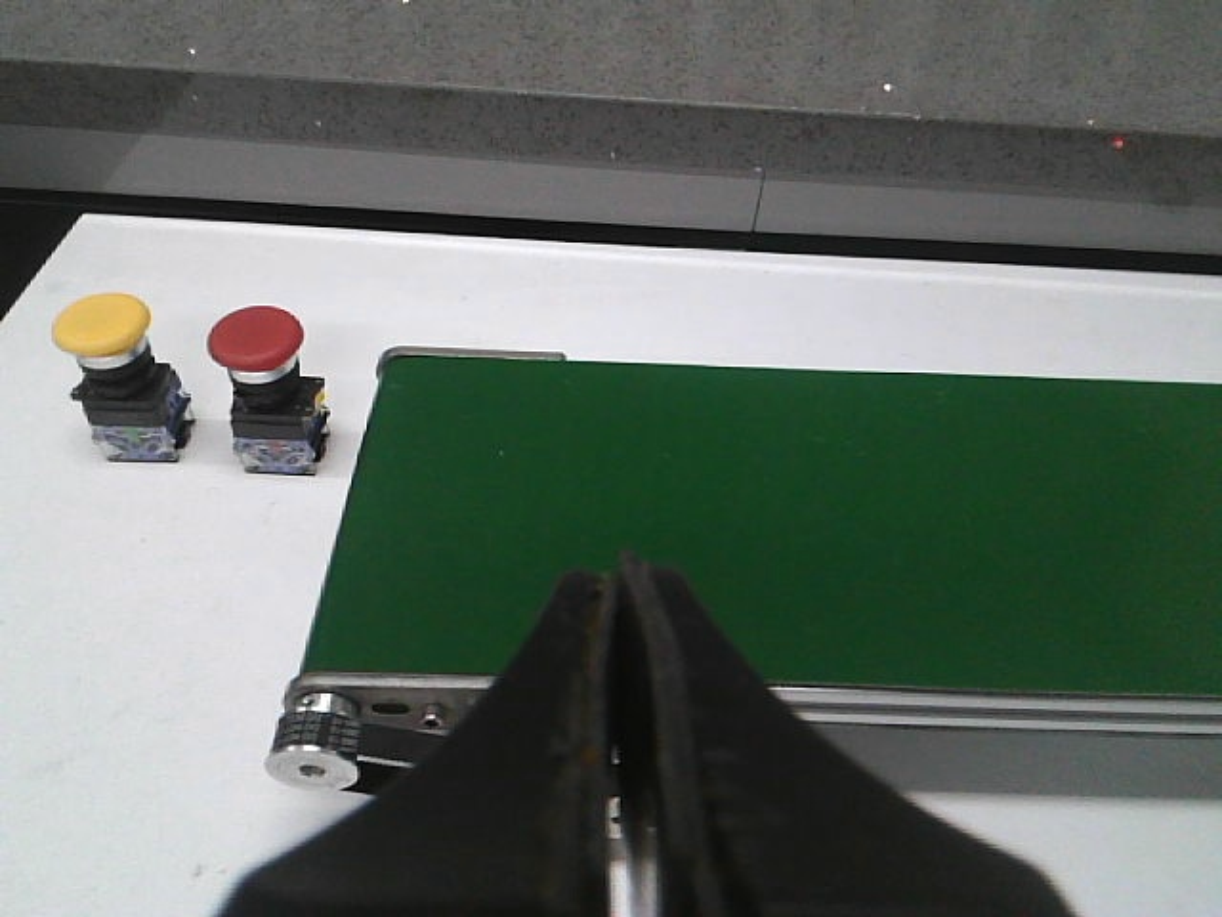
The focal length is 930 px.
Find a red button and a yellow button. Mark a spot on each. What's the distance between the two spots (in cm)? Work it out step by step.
Red button: pixel (256, 339), depth ≈ 39.7 cm
Yellow button: pixel (107, 323), depth ≈ 39.9 cm
Gap in the image plane ≈ 6.3 cm
Depth gap = 39.9 - 39.7 = 0.2 cm
Straight-line distance = √(gap in the image plane² + depth gap²) = √(6.3² + 0.2²) = 6.3 cm
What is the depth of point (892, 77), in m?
0.541
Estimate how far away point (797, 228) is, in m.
0.578
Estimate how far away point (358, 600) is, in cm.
31.7
